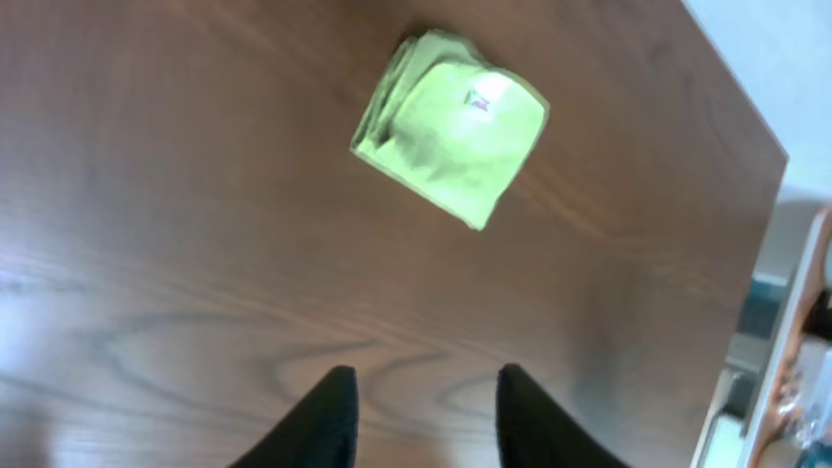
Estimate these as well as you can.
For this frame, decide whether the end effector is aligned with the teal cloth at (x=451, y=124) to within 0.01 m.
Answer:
no
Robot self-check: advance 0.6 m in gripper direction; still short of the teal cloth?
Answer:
no
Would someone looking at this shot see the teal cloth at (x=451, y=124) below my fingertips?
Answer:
no
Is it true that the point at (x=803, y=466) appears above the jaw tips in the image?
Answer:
no
